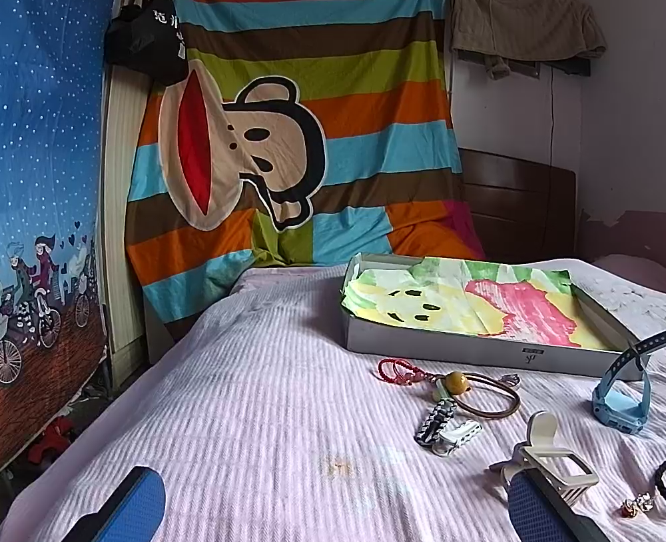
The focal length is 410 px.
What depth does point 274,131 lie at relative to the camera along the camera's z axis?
1.563 meters

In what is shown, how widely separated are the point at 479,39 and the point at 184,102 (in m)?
1.298

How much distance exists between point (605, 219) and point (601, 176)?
0.691 ft

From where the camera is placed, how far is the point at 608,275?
2.054 ft

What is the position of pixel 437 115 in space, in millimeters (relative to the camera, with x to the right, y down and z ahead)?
(435, -678, 1630)

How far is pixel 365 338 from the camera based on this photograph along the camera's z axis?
36.6 cm

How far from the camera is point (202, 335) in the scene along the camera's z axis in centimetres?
48.6

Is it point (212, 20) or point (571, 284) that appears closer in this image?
point (571, 284)

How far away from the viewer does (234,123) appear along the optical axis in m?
1.477

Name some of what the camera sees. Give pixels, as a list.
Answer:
- black-and-white clip (437,423)

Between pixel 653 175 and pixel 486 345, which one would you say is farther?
pixel 653 175

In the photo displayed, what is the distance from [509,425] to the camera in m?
0.261

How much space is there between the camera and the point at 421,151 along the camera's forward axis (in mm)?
1594

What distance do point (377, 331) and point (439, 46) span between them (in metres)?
1.796

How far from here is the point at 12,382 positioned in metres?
0.637

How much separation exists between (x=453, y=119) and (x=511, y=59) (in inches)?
17.46

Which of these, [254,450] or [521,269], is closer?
[254,450]

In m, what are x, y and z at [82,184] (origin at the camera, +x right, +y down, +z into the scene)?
(-0.658, -0.263, 0.934)
